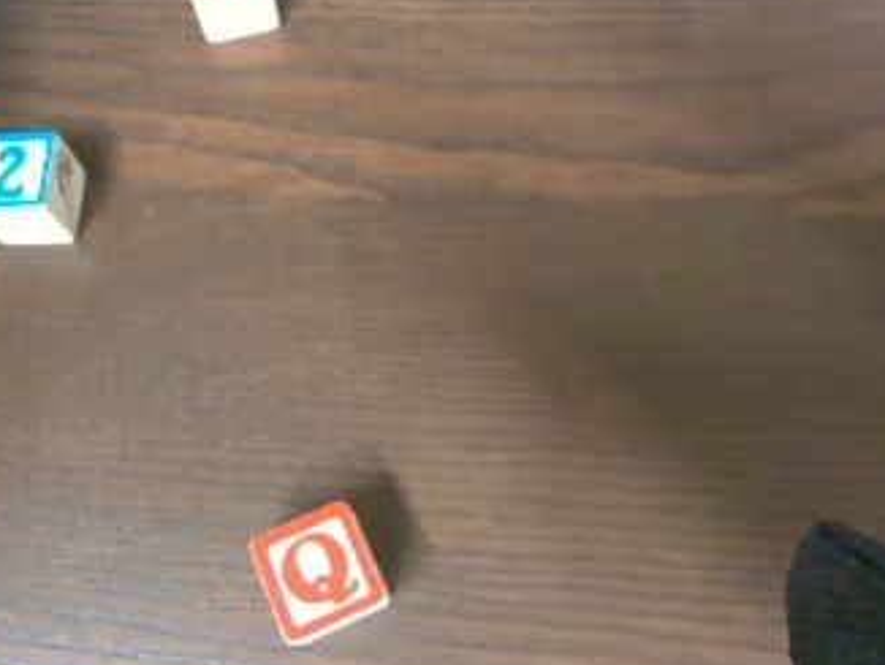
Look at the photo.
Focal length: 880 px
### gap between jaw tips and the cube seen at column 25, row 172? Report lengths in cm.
24.1

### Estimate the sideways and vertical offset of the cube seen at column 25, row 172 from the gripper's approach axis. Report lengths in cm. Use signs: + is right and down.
-11.0, 2.2

